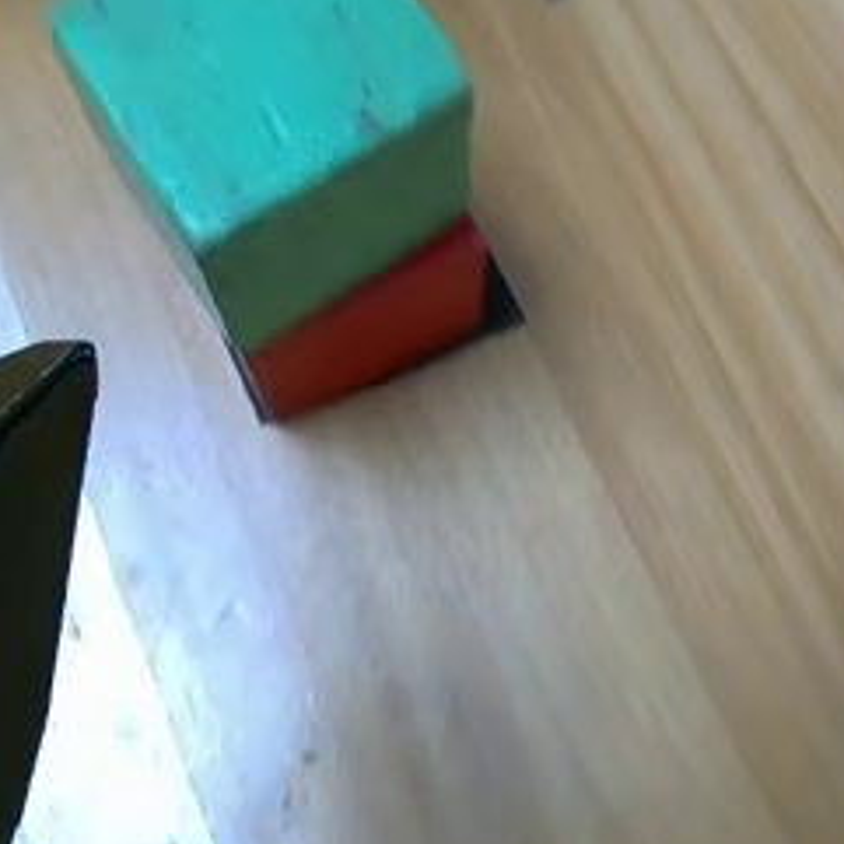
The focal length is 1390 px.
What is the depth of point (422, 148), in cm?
18.3
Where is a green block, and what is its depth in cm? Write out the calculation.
Position in the image: (274, 99)
Edge pixels: (133, 189), (419, 6)
Span in the image = √((419 - 133)² + (189 - 6)²) = 340 px
Actual span ≈ 4.4 cm
Depth = focal length · actual span / span in the image = 1390 · 4.4 / 340 = 18.0 cm
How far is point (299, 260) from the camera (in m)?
0.190
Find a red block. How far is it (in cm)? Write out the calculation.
Position in the image: (414, 309)
Edge pixels: (256, 400), (485, 266)
Span in the image = √((485 - 256)² + (400 - 266)²) = 265 px
Actual span ≈ 4.3 cm
Depth = focal length · actual span / span in the image = 1390 · 4.3 / 265 = 22.6 cm
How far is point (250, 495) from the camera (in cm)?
23.9
